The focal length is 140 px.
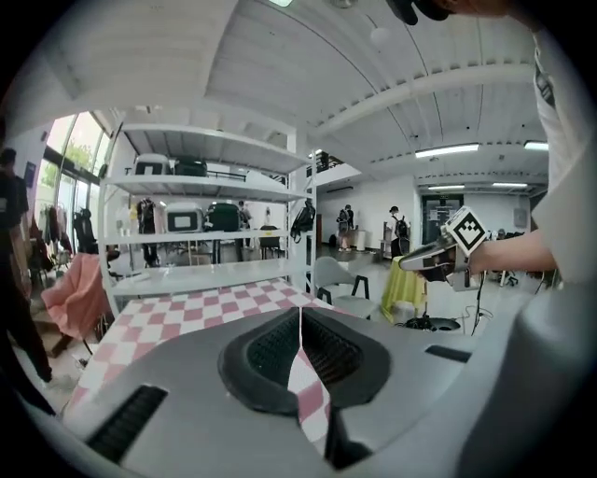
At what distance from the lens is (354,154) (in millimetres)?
2981

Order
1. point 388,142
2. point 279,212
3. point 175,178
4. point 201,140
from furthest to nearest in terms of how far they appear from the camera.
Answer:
1. point 279,212
2. point 388,142
3. point 201,140
4. point 175,178

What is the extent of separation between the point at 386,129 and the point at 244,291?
3.23m

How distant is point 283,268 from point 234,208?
82.5 cm

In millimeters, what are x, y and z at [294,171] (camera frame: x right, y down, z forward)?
(-72, -972, 1966)

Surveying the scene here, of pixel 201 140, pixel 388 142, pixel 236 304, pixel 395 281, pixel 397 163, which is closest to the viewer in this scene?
pixel 236 304

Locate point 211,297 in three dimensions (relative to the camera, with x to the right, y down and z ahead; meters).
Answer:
(-0.396, 0.273, 0.547)

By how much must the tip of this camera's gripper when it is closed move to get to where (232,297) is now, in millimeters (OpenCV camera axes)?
(-307, 219, 461)

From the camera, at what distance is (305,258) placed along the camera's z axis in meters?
2.16

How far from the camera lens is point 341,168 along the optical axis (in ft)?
13.43

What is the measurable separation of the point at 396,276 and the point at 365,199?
13.163 ft

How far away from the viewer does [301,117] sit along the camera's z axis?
6.357 feet

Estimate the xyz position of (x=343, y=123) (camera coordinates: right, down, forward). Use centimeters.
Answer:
(70.5, -179.6, 182.0)

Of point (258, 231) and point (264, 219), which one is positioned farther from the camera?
point (264, 219)

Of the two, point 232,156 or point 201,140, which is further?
point 232,156

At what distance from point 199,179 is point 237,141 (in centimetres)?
50.4

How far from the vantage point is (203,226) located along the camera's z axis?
1047 millimetres

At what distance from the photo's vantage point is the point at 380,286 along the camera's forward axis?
7.566ft

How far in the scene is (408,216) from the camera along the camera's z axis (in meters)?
3.71

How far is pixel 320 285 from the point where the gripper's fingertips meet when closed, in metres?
1.09

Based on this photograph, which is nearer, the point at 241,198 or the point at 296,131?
the point at 241,198

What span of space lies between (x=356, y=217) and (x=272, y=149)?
4.43 metres

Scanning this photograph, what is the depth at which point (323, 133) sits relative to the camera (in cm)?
214.3

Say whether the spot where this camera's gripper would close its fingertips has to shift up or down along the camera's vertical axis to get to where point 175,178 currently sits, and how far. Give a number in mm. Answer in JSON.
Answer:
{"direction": "up", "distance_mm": 476}

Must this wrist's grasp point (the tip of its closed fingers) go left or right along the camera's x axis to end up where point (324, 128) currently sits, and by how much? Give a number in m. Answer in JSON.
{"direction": "right", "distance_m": 0.425}

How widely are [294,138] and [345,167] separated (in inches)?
102.94

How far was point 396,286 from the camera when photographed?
130.2 centimetres
